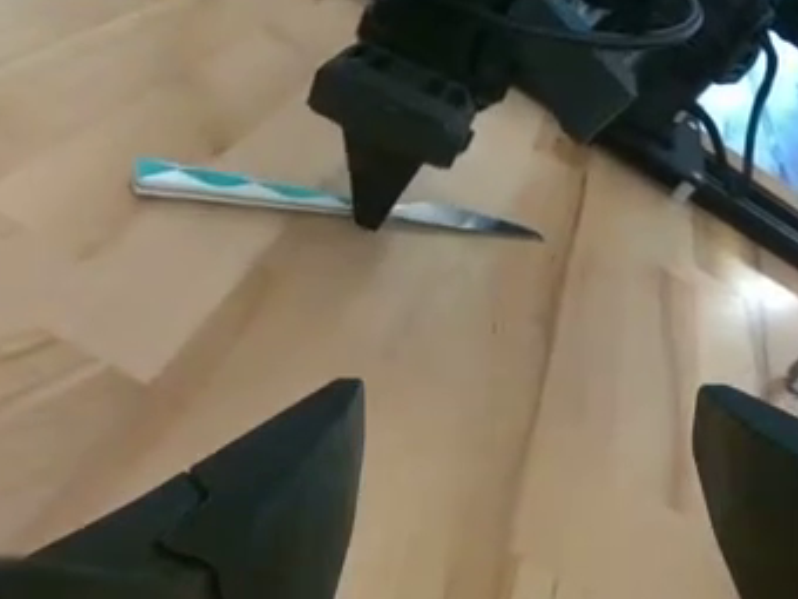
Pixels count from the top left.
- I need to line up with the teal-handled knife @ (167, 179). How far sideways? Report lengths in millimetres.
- Left by 140 mm.
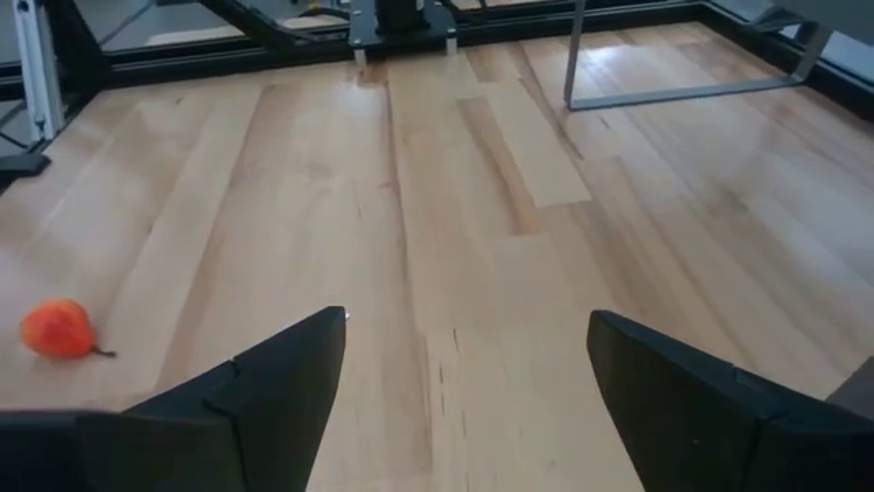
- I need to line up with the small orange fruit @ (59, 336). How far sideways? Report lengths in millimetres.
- Left by 215 mm.
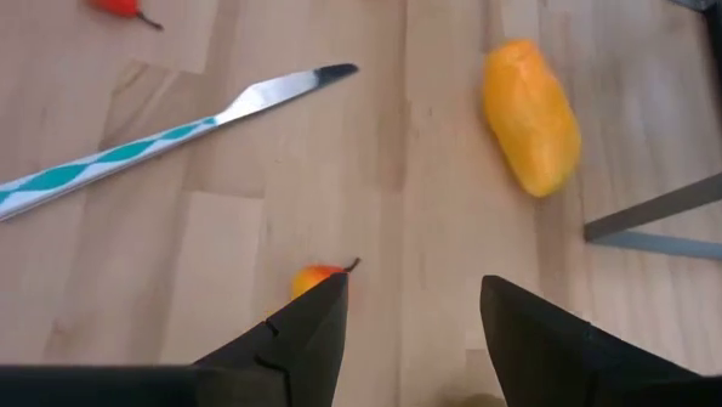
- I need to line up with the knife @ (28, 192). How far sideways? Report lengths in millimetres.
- Left by 191 mm.
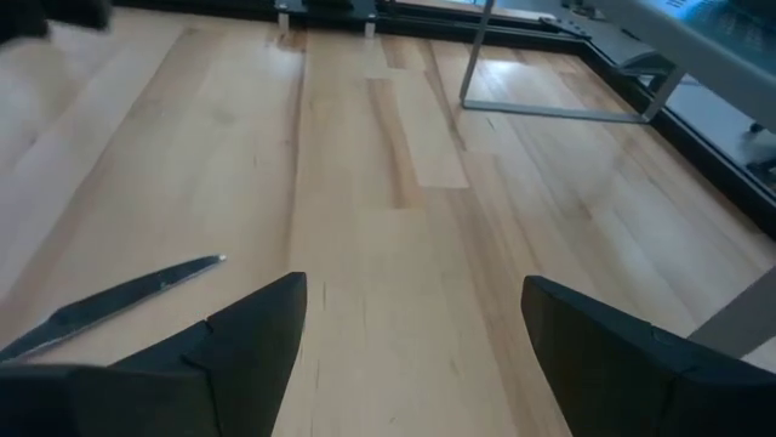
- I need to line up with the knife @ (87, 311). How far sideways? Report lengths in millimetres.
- Left by 161 mm.
